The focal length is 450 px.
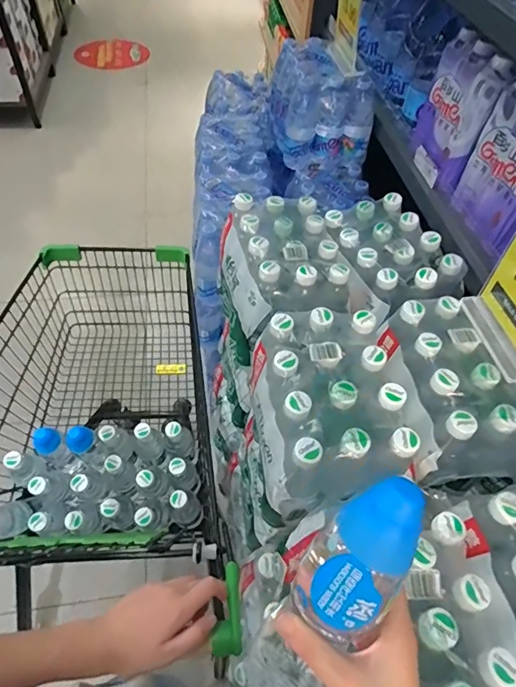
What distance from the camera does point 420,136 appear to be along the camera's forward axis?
950 mm

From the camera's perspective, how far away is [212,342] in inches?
48.55

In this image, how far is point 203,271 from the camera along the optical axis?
1.05 meters

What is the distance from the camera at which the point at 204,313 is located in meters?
1.15

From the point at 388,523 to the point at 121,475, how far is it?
2.883 feet

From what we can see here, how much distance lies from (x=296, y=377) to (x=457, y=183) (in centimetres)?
55.9

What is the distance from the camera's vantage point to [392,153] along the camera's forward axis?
3.665ft

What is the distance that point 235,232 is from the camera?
2.741 feet

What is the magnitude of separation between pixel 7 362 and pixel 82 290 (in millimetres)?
335

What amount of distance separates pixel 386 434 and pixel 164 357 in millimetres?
895

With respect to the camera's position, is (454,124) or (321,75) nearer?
(454,124)

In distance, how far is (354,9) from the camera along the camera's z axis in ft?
3.19

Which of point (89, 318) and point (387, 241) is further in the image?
point (89, 318)

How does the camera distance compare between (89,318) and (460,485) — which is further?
(89,318)

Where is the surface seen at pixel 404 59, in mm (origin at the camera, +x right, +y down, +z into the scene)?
(340, -663, 1049)

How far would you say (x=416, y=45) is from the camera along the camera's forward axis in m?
1.00

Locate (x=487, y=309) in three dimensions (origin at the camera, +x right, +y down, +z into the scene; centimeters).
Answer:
(33.7, -5.0, 66.0)

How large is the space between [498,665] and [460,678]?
46 mm

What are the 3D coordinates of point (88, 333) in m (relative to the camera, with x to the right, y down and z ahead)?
(-0.504, -0.029, 1.334)

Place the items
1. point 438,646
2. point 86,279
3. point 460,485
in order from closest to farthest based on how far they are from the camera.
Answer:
point 438,646
point 460,485
point 86,279

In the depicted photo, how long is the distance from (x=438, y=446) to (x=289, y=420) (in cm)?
19.4

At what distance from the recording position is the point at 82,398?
49.09 inches

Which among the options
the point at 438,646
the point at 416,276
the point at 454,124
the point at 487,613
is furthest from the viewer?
the point at 454,124
